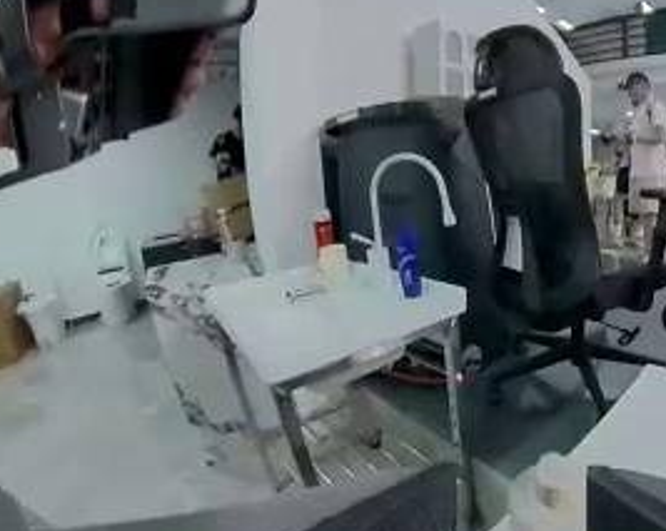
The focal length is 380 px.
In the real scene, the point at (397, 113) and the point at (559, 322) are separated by 0.85 m, point to point.
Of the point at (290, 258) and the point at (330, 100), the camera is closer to the point at (290, 258).
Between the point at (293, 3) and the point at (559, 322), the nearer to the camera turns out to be the point at (559, 322).
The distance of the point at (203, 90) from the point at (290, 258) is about 3.97 m.
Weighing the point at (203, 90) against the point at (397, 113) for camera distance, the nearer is the point at (397, 113).
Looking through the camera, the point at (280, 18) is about 1.40 m away.
